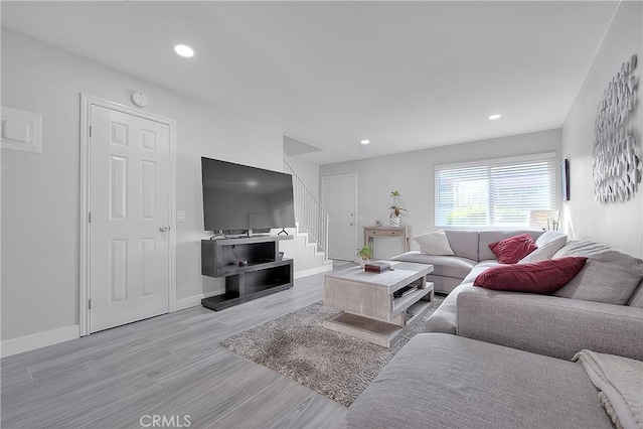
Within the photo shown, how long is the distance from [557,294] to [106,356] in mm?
2974

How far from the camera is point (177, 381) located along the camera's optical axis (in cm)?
172

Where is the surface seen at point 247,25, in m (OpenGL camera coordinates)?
(-0.56, 1.41, -2.02)

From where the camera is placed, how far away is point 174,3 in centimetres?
181

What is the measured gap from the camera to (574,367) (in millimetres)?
987

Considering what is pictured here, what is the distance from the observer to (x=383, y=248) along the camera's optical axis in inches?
238

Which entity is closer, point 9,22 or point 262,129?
point 9,22

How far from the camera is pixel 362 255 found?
116 inches

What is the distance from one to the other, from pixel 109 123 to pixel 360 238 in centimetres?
502

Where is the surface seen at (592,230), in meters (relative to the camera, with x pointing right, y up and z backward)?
(2.46, -0.14, -2.45)

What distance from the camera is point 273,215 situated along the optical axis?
390 cm

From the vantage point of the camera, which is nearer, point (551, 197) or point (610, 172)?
point (610, 172)

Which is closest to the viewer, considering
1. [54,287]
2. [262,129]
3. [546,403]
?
[546,403]

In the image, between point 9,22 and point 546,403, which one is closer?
point 546,403

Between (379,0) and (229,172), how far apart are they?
239cm

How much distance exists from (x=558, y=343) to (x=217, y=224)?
307 cm

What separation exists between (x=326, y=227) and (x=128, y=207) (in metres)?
3.61

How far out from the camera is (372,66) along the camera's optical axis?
254cm

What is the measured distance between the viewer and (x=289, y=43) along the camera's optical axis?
2211mm

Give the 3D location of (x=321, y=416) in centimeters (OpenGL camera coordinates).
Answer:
(0, -105, -140)

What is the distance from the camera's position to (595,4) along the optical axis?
1778 mm

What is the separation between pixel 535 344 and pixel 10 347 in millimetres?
3409

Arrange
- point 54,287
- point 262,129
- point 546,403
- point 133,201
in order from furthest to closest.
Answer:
1. point 262,129
2. point 133,201
3. point 54,287
4. point 546,403
